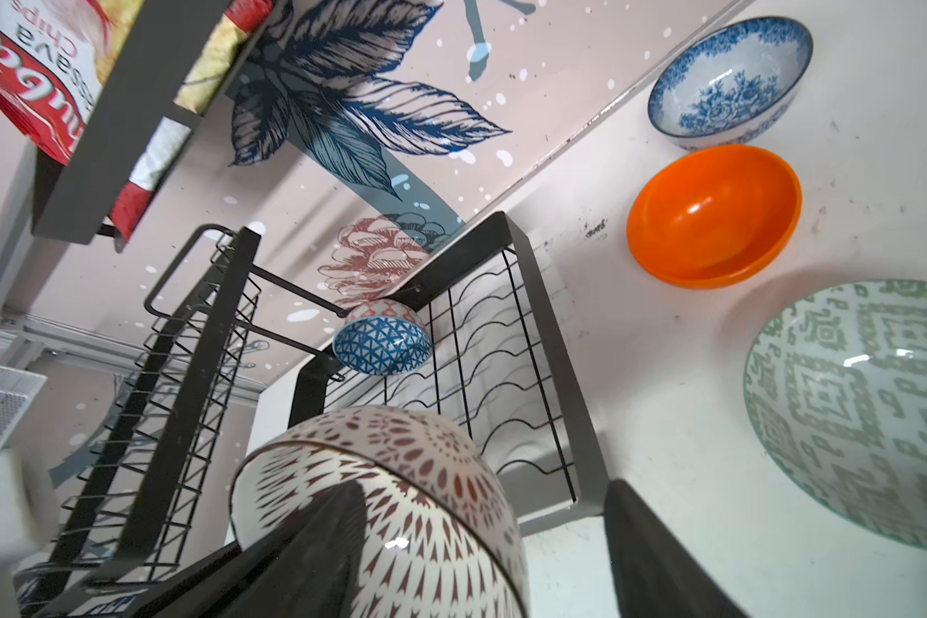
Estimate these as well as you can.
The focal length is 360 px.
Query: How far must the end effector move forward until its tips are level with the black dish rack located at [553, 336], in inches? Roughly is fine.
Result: 8 inches
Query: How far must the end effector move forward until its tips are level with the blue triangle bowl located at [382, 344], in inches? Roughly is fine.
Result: 13 inches
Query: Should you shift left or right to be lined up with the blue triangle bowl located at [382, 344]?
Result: left
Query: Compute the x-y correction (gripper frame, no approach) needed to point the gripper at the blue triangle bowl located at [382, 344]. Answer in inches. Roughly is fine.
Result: left 5 inches, down 7 inches
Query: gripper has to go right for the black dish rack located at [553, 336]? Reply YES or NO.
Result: YES
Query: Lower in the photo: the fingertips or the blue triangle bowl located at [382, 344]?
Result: the fingertips
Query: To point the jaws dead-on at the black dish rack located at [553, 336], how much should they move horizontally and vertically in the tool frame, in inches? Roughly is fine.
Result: right 2 inches, down 3 inches
